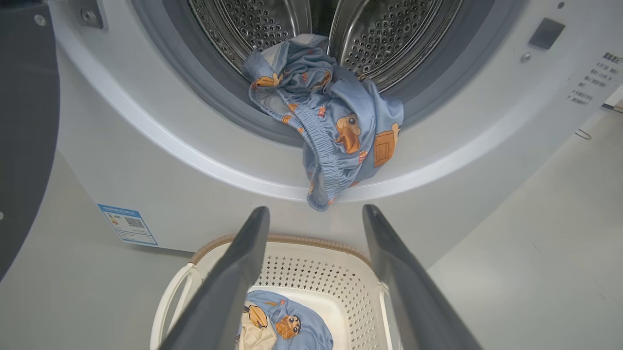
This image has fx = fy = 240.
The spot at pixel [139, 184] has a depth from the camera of 12.2 inches.
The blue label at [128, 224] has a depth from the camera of 14.6 inches.
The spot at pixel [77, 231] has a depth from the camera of 16.9 inches.
